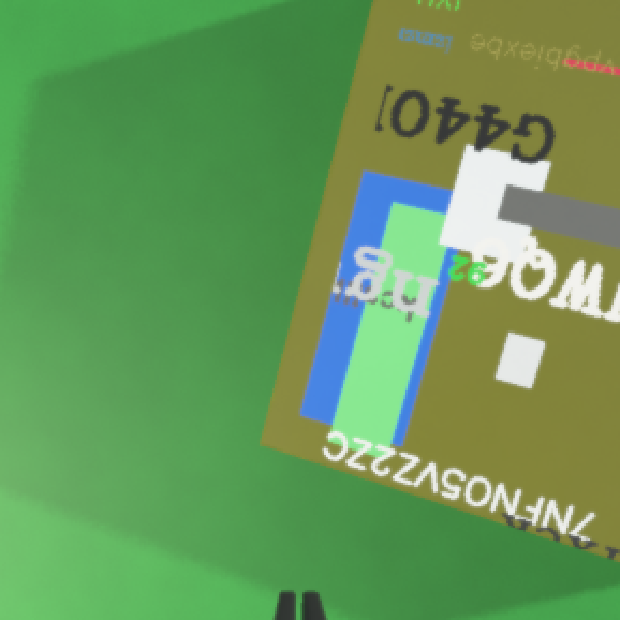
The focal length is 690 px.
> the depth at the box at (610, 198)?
~6 inches.
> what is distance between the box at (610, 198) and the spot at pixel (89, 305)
~7 inches.
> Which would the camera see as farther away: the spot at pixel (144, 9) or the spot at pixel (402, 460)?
The spot at pixel (144, 9).
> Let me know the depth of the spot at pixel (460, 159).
~6 inches.
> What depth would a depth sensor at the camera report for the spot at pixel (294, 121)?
~9 inches.
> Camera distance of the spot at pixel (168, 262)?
~10 inches.
